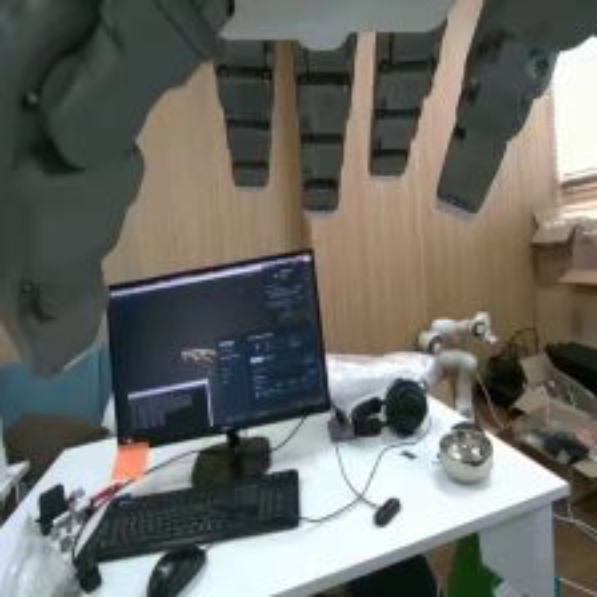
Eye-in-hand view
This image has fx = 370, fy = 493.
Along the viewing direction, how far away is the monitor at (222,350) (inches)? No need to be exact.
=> Somewhere near 37 in.
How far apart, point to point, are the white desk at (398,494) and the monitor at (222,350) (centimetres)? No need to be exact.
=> Roughly 49 cm.
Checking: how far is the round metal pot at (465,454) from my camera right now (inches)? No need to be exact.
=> About 30 in from the camera.
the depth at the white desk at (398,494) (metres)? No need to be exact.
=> The camera is 0.77 m from the white desk at (398,494).
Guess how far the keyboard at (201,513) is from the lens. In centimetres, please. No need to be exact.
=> I'd say 77 cm.
